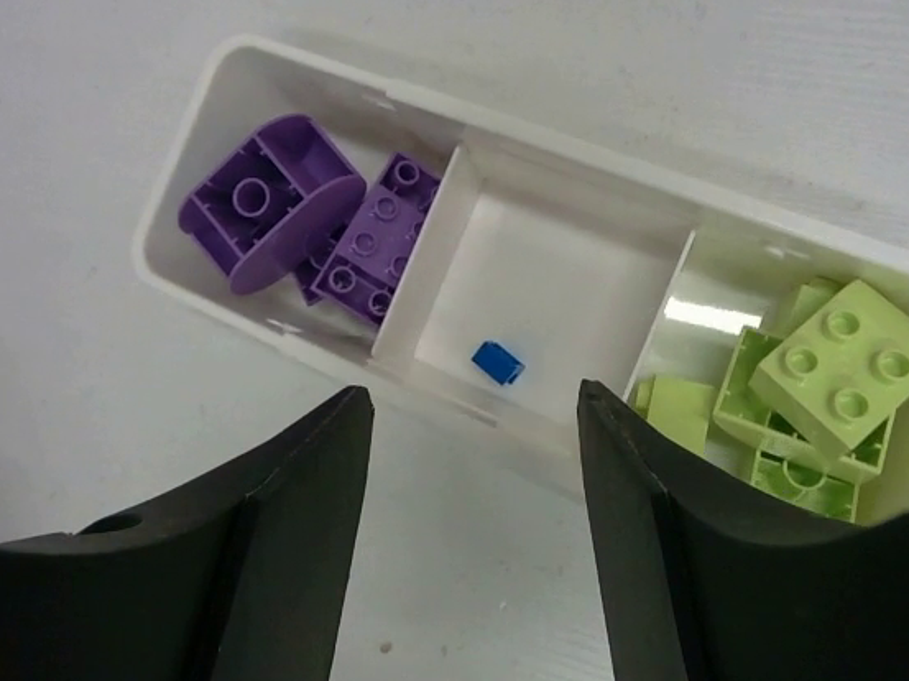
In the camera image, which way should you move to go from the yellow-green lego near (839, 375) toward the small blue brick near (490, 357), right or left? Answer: left
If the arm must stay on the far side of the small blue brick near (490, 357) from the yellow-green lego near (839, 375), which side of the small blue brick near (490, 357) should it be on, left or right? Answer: left
